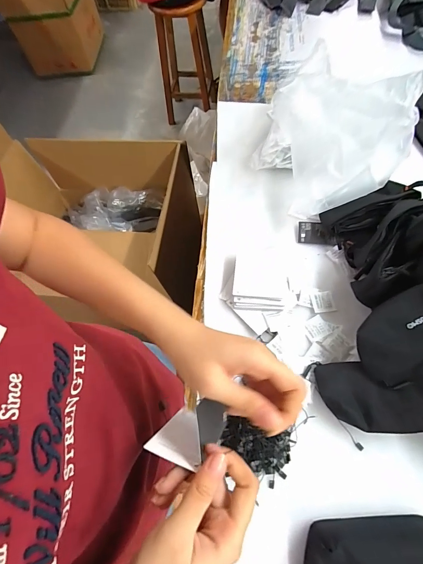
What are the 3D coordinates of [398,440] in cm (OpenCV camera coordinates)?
(28.2, 23.9, 45.6)

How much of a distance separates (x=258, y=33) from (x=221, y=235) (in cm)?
87.8

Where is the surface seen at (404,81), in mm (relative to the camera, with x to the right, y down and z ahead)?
(320, -332, 511)

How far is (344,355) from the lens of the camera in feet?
1.713

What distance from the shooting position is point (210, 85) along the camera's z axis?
2.104m

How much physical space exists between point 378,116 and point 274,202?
9.36 inches

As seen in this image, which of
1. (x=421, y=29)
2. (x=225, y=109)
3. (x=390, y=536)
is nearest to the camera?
(x=390, y=536)

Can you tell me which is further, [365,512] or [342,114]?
[342,114]

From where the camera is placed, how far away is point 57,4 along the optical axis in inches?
81.96

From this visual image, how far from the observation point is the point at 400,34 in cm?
101.5

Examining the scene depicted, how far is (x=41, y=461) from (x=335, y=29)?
1.463 metres

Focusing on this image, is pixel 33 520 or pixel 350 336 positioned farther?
pixel 350 336

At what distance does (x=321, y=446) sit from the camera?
465 mm

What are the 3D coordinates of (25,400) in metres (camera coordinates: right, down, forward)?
(-0.113, 0.072, 0.191)

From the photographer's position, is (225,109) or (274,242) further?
(225,109)

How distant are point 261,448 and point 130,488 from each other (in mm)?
244

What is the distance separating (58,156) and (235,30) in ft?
2.516

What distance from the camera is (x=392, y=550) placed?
368mm

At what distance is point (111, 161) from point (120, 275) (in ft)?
3.255

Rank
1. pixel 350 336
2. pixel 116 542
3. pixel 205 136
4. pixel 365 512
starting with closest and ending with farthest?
pixel 116 542 → pixel 365 512 → pixel 350 336 → pixel 205 136

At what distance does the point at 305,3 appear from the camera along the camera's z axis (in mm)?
1150

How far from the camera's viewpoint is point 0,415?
0.179 metres

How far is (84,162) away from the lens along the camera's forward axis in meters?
1.170
